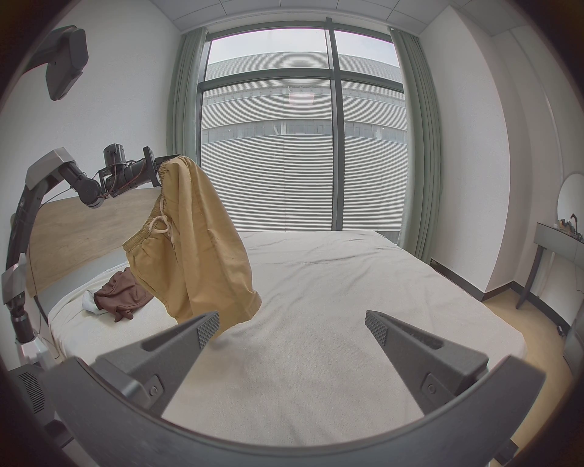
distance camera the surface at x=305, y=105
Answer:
roughly 132.0 centimeters
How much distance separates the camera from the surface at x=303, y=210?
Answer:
roughly 158.3 centimeters
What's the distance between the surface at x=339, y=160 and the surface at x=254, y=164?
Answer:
roughly 82.1 centimeters
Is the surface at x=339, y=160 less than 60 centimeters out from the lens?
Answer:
no
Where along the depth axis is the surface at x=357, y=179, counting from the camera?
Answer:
roughly 139.7 centimeters
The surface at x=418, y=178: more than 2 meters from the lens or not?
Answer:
no
